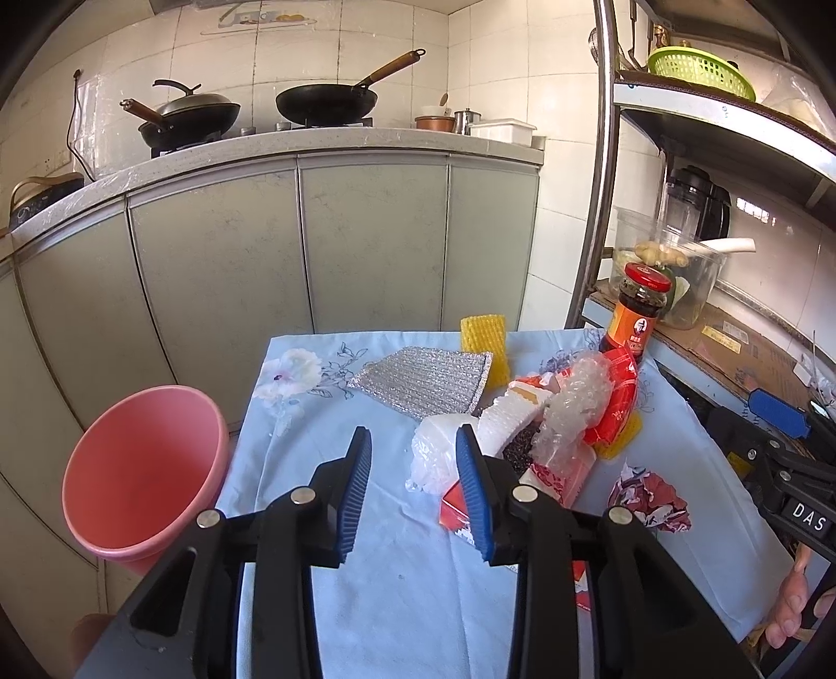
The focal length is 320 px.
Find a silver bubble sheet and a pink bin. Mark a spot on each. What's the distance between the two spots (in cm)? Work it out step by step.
Silver bubble sheet: pixel (422, 383), depth ≈ 32.1 cm
Pink bin: pixel (149, 465), depth ≈ 29.8 cm
Difference across the image ≈ 37.7 cm
Depth difference = 32.1 − 29.8 = 2.3 cm
Straight-line distance = √(difference across the image² + depth difference²) = √(37.7² + 2.3²) = 37.8 cm
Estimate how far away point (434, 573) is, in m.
0.18
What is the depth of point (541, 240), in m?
1.00
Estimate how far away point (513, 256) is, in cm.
103.1
